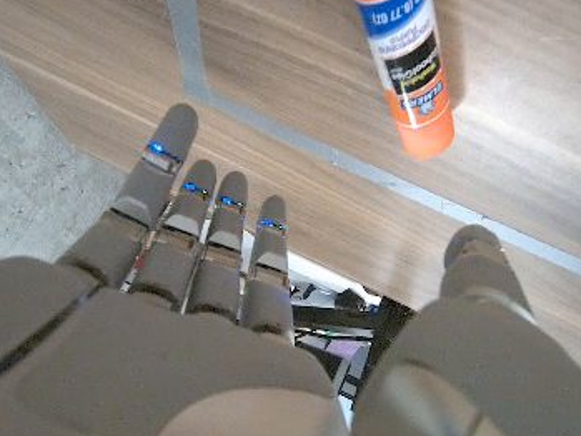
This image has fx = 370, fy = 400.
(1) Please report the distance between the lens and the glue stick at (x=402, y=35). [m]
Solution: about 0.143 m
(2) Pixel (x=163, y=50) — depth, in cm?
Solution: about 25.1 cm
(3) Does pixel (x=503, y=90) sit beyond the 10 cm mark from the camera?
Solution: yes
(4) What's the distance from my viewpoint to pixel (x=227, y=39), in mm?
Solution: about 218 mm
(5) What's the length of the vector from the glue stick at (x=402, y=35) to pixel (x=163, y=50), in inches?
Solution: about 6.8 in
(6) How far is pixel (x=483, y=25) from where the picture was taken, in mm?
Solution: about 154 mm
